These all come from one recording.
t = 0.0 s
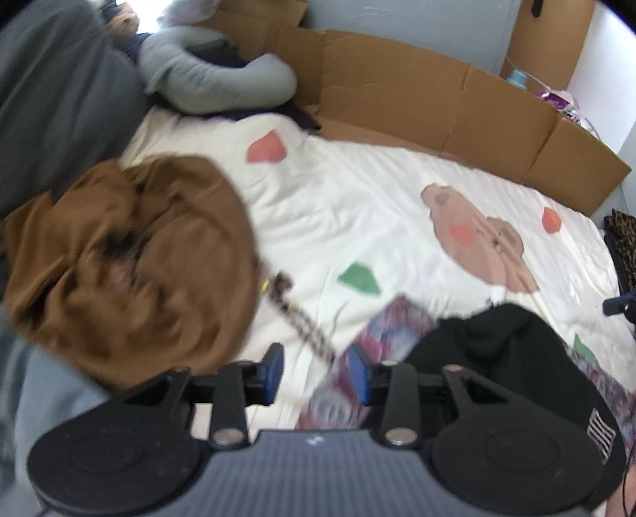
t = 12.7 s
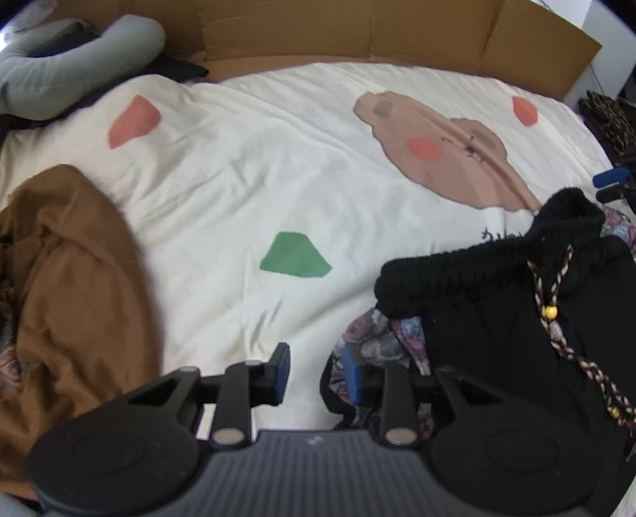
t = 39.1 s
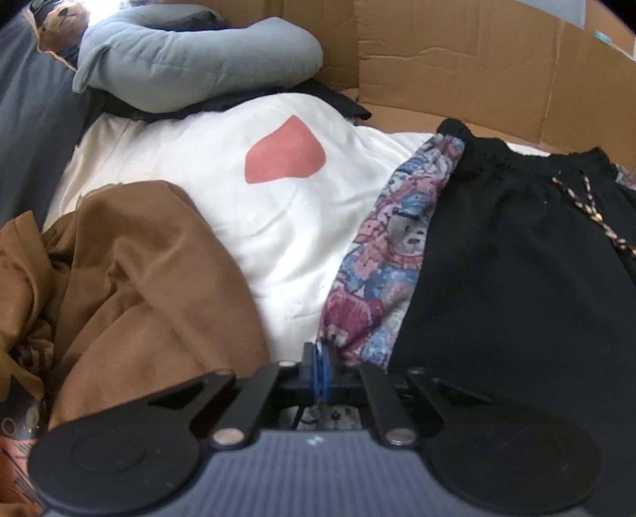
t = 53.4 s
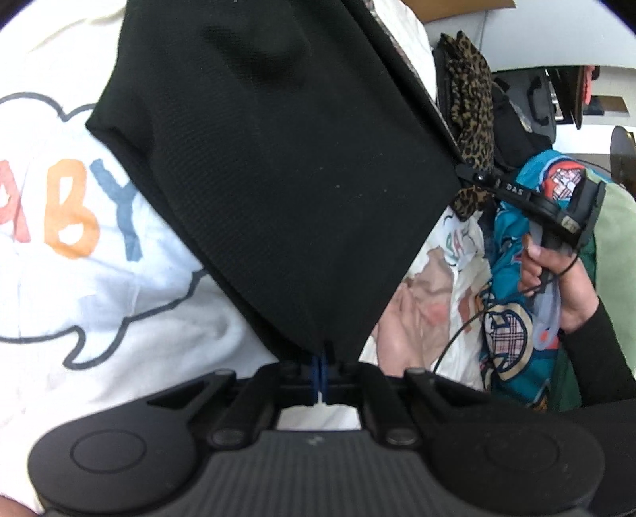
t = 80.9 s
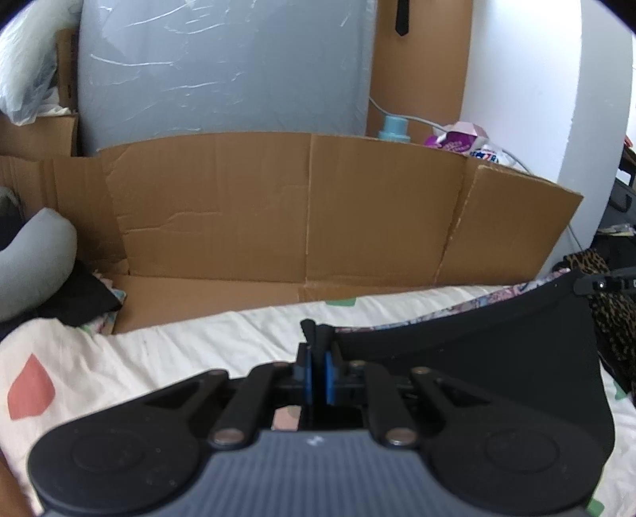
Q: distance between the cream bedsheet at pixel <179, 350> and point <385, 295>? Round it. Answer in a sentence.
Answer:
The vector from the cream bedsheet at pixel <179, 350> to point <385, 295> has a length of 28 cm.
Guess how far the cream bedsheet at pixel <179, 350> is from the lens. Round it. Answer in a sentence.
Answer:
The depth of the cream bedsheet at pixel <179, 350> is 29 cm.
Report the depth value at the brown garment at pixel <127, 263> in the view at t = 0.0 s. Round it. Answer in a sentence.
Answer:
The brown garment at pixel <127, 263> in the view at t = 0.0 s sits 26 cm from the camera.
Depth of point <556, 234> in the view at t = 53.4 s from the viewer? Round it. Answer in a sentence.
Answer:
The depth of point <556, 234> in the view at t = 53.4 s is 25 cm.
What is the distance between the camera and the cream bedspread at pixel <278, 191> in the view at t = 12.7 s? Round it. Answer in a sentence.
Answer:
From where the picture was taken, the cream bedspread at pixel <278, 191> in the view at t = 12.7 s is about 25 cm away.
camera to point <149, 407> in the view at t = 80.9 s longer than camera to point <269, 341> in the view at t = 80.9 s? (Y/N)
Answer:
N
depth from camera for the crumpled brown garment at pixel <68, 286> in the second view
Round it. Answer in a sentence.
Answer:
The image puts the crumpled brown garment at pixel <68, 286> in the second view at a depth of 18 cm.
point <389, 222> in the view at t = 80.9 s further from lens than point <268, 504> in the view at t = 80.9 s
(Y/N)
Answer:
Y
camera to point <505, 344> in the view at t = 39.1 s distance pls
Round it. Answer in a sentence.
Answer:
Looking through the camera, point <505, 344> in the view at t = 39.1 s is about 13 cm away.
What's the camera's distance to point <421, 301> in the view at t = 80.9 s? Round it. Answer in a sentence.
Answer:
Point <421, 301> in the view at t = 80.9 s sits 40 cm from the camera.
